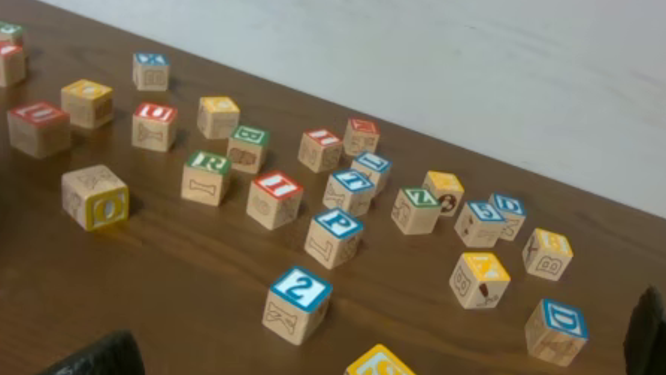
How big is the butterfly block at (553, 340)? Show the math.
Physical span ≈ 4.1 cm
Edge pixels: (547, 361), (565, 306)
Span in pixels = √((565 - 547)² + (361 - 306)²) = 58 px
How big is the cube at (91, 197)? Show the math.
Physical span ≈ 4.3 cm
Edge pixels: (62, 205), (128, 189)
Span in pixels = √((128 - 62)² + (205 - 189)²) = 68 px
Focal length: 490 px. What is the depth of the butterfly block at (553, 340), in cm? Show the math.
Depth = focal length × physical span / span in pixels = 490 × 4.1 / 58 = 34.6 cm
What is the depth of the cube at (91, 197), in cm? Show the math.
Depth = focal length × physical span / span in pixels = 490 × 4.3 / 68 = 31.0 cm
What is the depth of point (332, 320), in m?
0.323
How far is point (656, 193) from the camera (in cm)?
59.9
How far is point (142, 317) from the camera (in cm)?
28.2
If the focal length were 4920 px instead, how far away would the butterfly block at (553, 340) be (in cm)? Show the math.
Depth = focal length × physical span / span in pixels = 4920 × 4.1 / 58 = 347.8 cm
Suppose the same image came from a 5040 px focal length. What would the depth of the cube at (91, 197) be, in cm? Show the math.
Depth = focal length × physical span / span in pixels = 5040 × 4.3 / 68 = 318.7 cm
